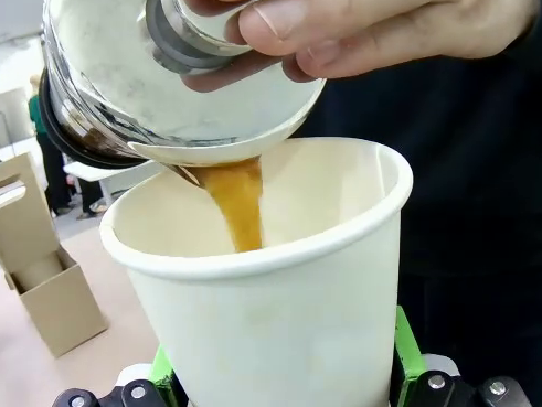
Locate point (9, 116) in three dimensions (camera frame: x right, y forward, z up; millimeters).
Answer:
(-3920, 5069, 1360)

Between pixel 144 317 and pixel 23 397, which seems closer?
pixel 23 397

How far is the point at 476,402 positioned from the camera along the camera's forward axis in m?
0.085

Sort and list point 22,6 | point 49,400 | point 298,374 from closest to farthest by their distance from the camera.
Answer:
1. point 298,374
2. point 49,400
3. point 22,6

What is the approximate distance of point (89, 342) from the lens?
424mm

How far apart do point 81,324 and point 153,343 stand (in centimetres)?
9.8

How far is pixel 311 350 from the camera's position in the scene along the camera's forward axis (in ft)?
0.260

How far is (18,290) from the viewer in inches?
16.61

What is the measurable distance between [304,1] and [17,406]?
44.3cm

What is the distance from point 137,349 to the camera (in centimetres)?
40.0

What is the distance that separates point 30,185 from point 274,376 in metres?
0.479

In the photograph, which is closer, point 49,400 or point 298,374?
point 298,374

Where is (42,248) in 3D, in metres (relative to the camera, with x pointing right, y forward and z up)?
(-0.300, 0.468, -0.056)

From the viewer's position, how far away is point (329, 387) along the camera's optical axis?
0.086 metres

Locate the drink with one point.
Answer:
(238, 202)

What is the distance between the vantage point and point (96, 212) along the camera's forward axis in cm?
388.7

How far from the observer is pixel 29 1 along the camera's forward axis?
3.709m

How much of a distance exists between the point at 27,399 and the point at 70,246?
449 mm
